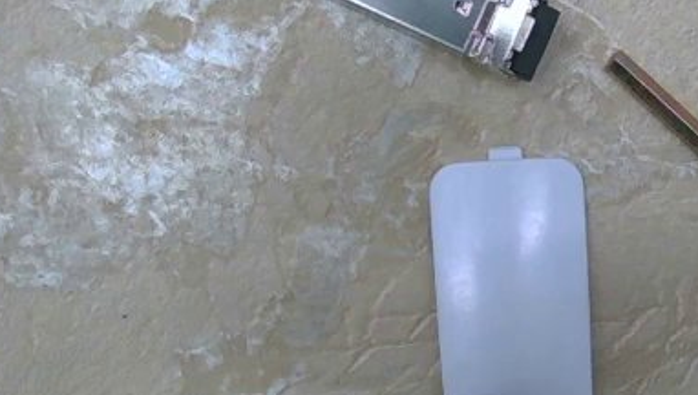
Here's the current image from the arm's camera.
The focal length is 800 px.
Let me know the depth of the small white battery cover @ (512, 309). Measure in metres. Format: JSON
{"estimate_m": 0.139}
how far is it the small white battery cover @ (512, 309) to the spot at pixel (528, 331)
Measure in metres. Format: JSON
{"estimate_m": 0.005}
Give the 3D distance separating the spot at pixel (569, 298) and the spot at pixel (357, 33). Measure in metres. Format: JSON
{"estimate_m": 0.059}
